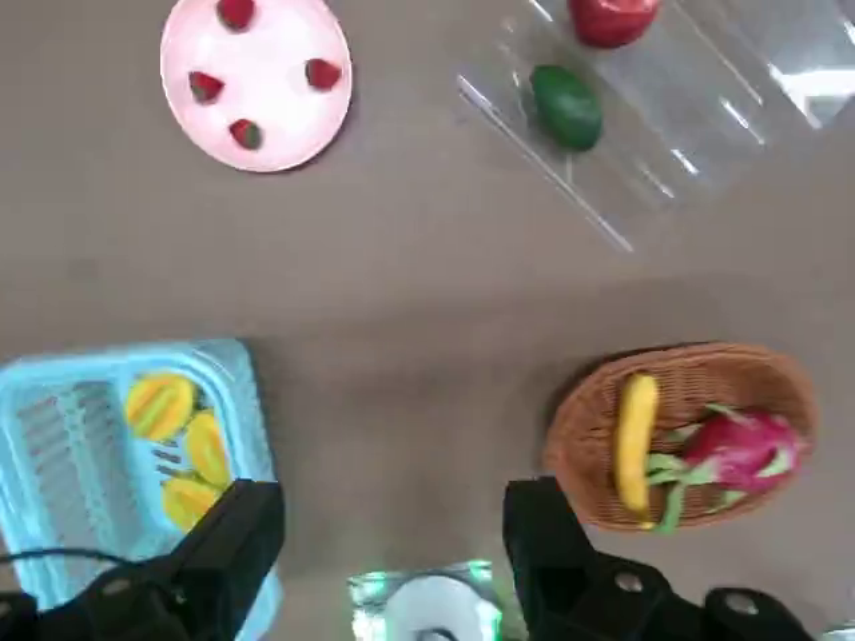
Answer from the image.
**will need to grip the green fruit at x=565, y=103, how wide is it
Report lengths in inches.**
Roughly 2.4 inches.

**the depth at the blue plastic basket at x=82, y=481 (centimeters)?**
Roughly 55.8 centimeters.

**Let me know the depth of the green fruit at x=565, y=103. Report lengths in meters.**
Roughly 0.514 meters.

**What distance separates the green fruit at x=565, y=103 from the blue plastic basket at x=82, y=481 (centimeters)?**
Roughly 64.9 centimeters.

